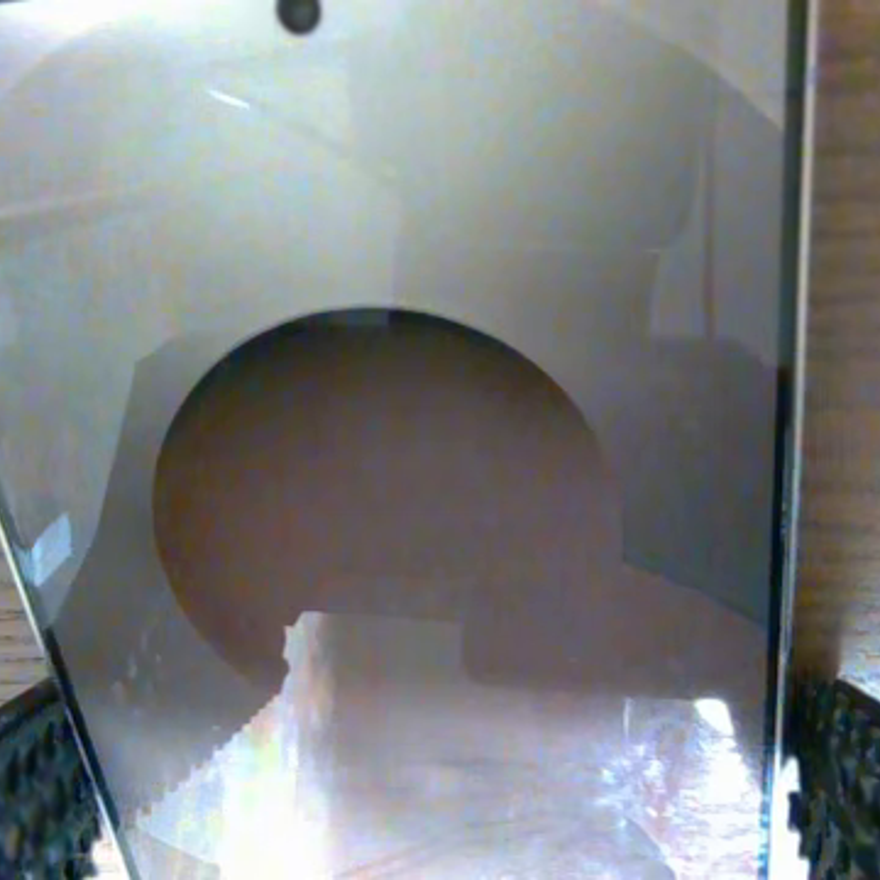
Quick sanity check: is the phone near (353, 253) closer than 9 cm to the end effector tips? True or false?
True.
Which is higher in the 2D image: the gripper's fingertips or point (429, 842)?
The gripper's fingertips.
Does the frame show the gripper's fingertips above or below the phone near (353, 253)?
Below.
